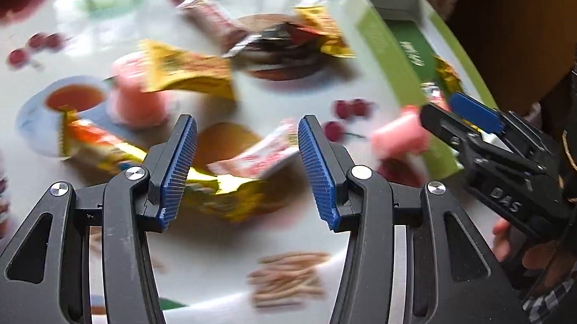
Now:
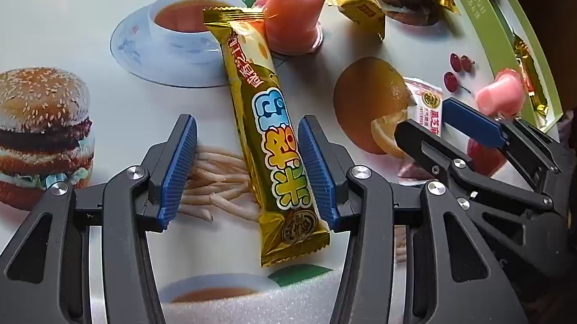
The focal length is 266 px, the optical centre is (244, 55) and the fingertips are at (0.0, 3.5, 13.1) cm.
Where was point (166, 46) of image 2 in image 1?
[52, 125]
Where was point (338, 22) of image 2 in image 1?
[188, 94]
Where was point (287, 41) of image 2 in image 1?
[134, 118]
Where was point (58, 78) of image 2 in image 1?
out of view
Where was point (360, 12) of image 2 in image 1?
[199, 85]
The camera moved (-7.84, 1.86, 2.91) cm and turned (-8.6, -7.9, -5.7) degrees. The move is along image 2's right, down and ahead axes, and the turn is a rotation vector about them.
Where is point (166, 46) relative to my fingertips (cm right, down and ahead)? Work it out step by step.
Match in image 1: (52, 125)
Lens distortion: too large to triangulate
Estimated depth ~ 14.6 cm
Right of the camera = (x - centre x) * depth / focal length = (166 - 244) * 14.6 / 266 = -4.3 cm
Down from the camera = (y - centre y) * depth / focal length = (46 - 55) * 14.6 / 266 = -0.5 cm
From the fingertips = (right, down, depth) - fingertips = (-4.3, -0.5, 14.6) - (0.0, 3.5, 13.1) = (-4.3, -4.0, 1.5) cm
If I closed now, would that point be between the fingertips? no
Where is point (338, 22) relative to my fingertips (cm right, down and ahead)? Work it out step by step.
Match in image 1: (188, 94)
Lens distortion: small
With the camera's turn undone = (188, 94) rotated by (8.6, 7.9, 5.7) degrees = (224, 50)
Shift in x = 224 - 338 = -114 px
Pixels from centre = 224 - 244 = -20 px
Depth = (focal length * move right - pixels from centre * move ahead) / shift = (266 * (-7.84) - (-20) * 2.91) / (-114) = (-2085.44 - (-58.2)) / (-114) = -2027.24 / (-114) = 17.8 cm
Right of the camera ~ 6.6 cm
Down from the camera ~ -2.3 cm
From the fingertips = (right, down, depth) - fingertips = (6.6, -2.3, 17.8) - (0.0, 3.5, 13.1) = (6.6, -5.8, 4.7) cm
If I closed now, would that point be between the fingertips? no
